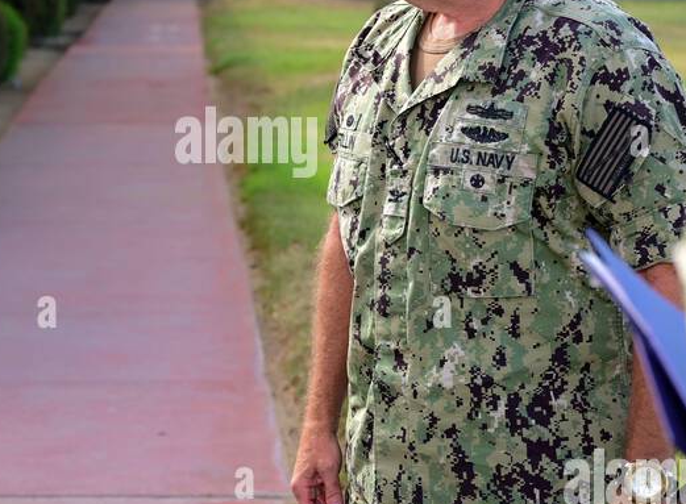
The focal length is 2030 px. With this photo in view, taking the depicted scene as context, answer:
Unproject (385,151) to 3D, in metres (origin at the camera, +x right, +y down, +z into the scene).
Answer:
(0.07, -0.18, 3.58)

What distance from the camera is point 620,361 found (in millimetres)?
3519

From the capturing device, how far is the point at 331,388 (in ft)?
12.5

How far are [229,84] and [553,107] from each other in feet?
59.1

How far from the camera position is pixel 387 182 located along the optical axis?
357cm

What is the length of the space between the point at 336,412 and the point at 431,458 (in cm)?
41

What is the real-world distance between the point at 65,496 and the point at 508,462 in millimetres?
3784

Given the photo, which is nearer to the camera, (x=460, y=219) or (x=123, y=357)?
(x=460, y=219)

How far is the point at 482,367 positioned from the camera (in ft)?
11.4

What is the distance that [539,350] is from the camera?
11.4 ft

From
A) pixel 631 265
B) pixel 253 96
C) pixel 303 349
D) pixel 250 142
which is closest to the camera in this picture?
pixel 631 265

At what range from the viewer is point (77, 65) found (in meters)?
24.8

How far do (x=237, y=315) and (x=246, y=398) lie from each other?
5.80 ft

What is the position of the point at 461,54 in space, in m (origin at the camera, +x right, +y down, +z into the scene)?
(0.20, -0.34, 3.50)

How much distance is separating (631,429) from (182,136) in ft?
46.6

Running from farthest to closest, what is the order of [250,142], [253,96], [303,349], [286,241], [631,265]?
1. [253,96]
2. [250,142]
3. [286,241]
4. [303,349]
5. [631,265]

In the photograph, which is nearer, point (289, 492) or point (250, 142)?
point (289, 492)

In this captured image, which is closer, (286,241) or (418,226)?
(418,226)

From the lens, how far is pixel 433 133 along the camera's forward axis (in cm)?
350

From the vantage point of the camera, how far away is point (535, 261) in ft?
11.3

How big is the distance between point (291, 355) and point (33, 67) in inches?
639

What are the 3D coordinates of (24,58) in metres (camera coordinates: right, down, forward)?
(-3.99, -2.42, 25.18)

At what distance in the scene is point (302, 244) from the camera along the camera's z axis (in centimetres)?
1154
